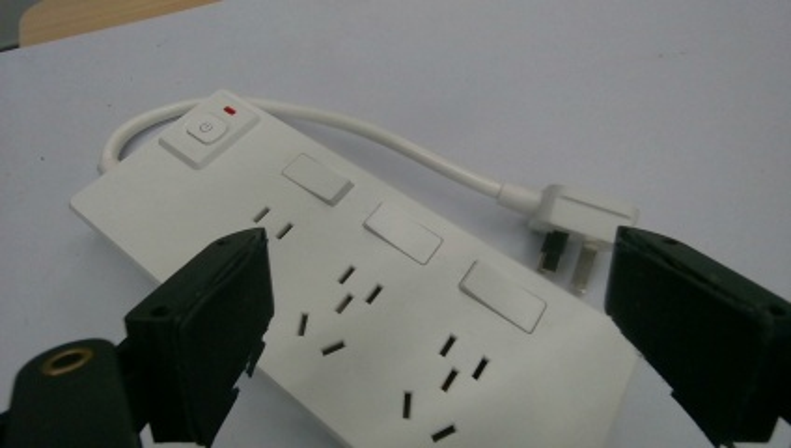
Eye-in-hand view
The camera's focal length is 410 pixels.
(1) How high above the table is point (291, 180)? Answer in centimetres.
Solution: 2.5 centimetres.
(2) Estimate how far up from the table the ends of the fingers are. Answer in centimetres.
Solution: 6.2 centimetres.
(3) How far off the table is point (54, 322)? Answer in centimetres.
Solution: 0.0 centimetres.
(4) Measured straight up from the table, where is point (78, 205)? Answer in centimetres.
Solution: 2.6 centimetres.
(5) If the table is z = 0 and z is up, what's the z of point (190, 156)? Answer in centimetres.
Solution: 2.8 centimetres.
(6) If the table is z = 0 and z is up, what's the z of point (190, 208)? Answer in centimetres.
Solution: 2.5 centimetres.
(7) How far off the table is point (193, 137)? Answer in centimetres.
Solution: 2.7 centimetres.
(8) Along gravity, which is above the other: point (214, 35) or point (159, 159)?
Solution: Point (159, 159).
